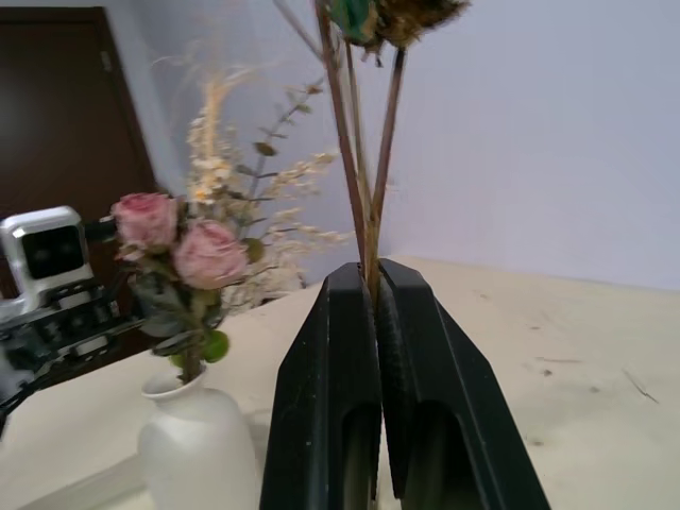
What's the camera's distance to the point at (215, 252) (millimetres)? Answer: 259 millimetres
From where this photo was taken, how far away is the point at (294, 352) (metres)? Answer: 0.068 metres
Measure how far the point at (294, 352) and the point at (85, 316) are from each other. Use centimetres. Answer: 27.8 centimetres
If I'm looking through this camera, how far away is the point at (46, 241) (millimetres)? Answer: 287 millimetres
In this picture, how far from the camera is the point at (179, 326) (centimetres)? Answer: 27.3 centimetres
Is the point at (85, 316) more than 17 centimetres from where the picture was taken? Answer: yes
